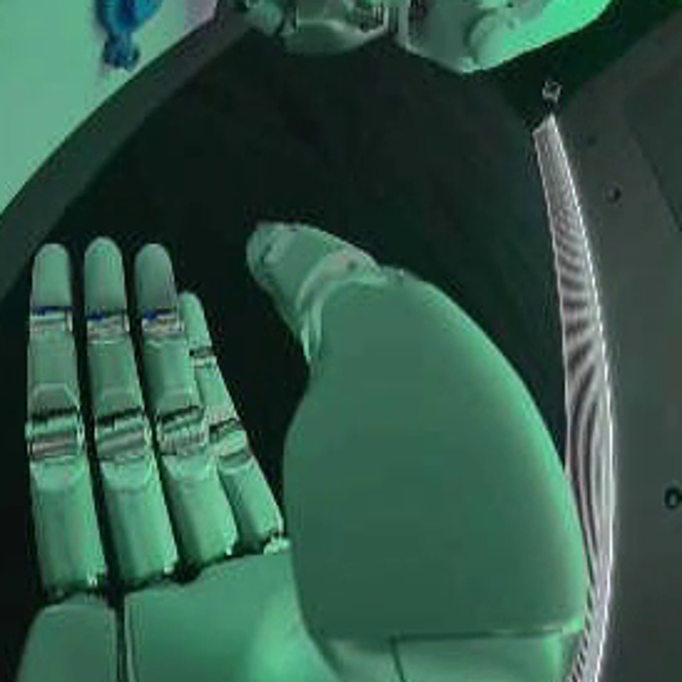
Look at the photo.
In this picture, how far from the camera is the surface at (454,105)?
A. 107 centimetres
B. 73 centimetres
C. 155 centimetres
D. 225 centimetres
C

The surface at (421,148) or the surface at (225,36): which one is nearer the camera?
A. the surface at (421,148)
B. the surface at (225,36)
B

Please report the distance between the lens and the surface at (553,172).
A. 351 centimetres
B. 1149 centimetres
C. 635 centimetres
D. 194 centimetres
D

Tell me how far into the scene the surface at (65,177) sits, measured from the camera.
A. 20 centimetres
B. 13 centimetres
A

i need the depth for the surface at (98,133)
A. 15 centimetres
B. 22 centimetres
B

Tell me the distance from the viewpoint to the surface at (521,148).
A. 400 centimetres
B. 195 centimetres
B

